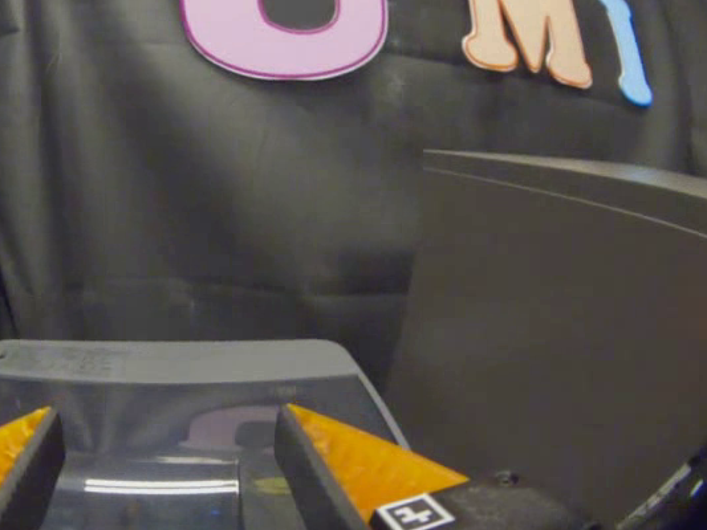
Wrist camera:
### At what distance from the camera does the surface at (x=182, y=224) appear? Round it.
About 46 cm.

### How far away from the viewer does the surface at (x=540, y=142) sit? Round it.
About 59 cm.

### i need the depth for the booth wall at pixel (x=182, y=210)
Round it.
About 45 cm.

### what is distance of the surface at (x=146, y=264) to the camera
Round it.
About 46 cm.

